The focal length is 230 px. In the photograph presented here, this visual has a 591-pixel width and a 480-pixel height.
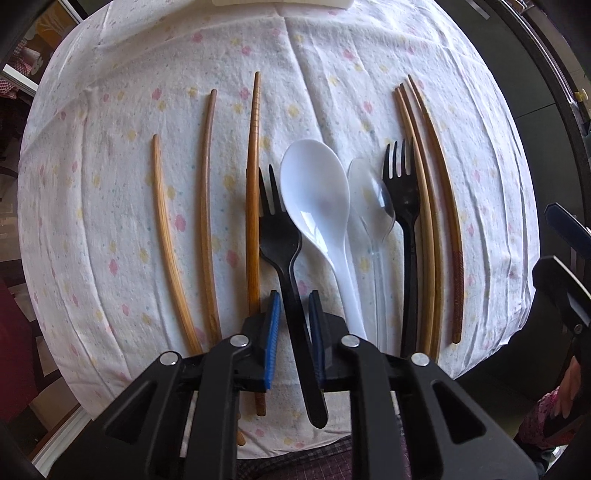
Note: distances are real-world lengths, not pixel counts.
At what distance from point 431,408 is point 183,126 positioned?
0.179 meters

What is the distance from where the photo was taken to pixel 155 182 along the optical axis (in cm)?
11.7

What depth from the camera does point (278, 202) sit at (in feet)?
0.412

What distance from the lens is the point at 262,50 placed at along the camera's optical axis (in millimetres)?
118

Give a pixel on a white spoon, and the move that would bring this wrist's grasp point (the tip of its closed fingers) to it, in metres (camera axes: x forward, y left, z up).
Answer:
[318, 199], offset (-0.010, -0.013, 0.058)

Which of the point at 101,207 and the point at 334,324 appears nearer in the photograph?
the point at 334,324

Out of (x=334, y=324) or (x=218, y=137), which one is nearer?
(x=334, y=324)

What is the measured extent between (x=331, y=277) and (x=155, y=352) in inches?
5.10

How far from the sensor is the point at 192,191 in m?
0.121

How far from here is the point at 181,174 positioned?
0.393ft

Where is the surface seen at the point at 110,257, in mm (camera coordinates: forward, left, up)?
(116, 123, -10)

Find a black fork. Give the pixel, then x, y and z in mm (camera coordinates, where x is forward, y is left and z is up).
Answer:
[281,244], at (125, 7, -1)

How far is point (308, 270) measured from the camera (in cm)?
13.1

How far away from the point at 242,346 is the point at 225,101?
0.137 m

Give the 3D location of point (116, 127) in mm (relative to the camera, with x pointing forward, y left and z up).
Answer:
(111, 128, 84)

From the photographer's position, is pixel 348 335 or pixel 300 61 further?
pixel 300 61

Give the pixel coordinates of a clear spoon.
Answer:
(369, 207)

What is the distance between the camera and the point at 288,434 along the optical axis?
5.33 inches

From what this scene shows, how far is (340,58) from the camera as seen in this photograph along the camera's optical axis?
12.5cm

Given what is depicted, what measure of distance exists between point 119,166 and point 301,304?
0.490 ft
